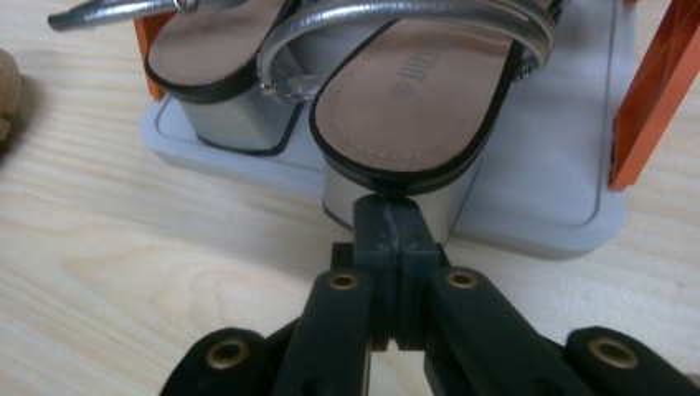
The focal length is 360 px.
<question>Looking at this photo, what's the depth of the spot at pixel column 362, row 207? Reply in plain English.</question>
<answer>That's 9.0cm.</answer>
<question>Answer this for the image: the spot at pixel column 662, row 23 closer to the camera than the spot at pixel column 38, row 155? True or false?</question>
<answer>true</answer>
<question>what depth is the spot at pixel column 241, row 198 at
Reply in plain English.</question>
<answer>Close to 18.3cm.</answer>
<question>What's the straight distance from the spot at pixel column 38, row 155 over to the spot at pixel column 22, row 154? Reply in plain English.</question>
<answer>About 1.3cm apart.</answer>
